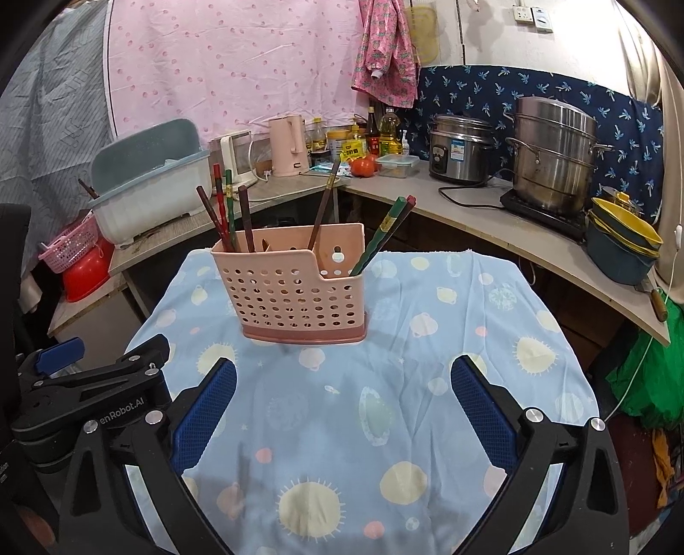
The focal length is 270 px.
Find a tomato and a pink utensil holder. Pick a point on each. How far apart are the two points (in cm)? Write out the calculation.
Tomato: at (362, 166), depth: about 94.0 cm
Pink utensil holder: at (290, 293), depth: about 31.6 cm
Gap across the image: about 48.8 cm
Depth gap = 94.0 - 31.6 = 62.4 cm
Straight-line distance = sqrt(gap across the image^2 + depth gap^2) = sqrt(48.8^2 + 62.4^2) = 79.2 cm
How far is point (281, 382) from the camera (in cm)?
31.3
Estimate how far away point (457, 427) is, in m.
0.239
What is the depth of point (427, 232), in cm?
80.4
